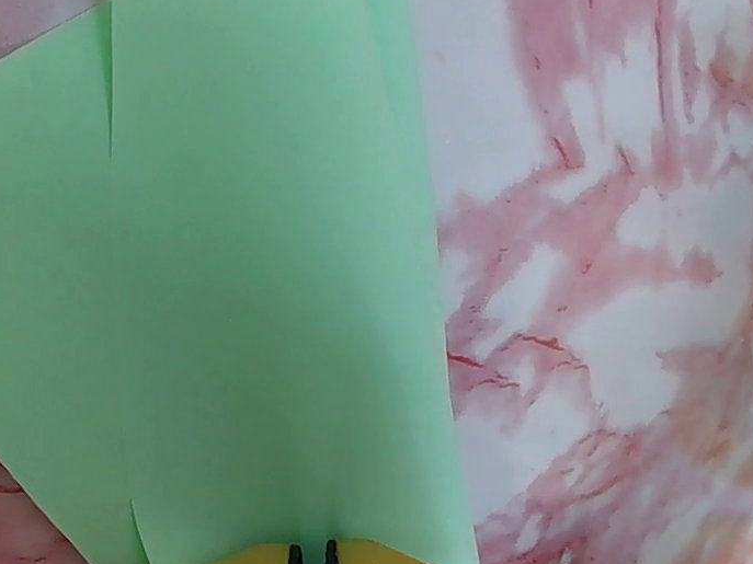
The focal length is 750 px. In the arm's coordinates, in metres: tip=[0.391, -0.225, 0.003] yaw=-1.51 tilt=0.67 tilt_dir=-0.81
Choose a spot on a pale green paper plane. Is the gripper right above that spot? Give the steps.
Pale green paper plane: at (218, 252)
Spot straight below the gripper: (268, 544)
Offset right in the picture: about -0.009 m
Offset up in the picture: about 0.042 m
Picture right, in the arm's axes = (cos(yaw), sin(yaw)) = (cos(-1.51), sin(-1.51)) = (0.061, -0.998)
Picture up, in the arm's axes = (-sin(yaw), cos(yaw)) = (0.998, 0.061)
Move = offset right * picture right + offset up * picture up = -0.009 * (0.061, -0.998) + 0.042 * (0.998, 0.061) = (0.041, 0.012) m
Goal = tip + move = (0.391, -0.225) + (0.041, 0.012) = (0.432, -0.213) m
Length of the move = sqrt(0.041^2 + 0.012^2) = 0.043 m
Lined up (within 0.02 m)? 0.043 >= 0.02, so no
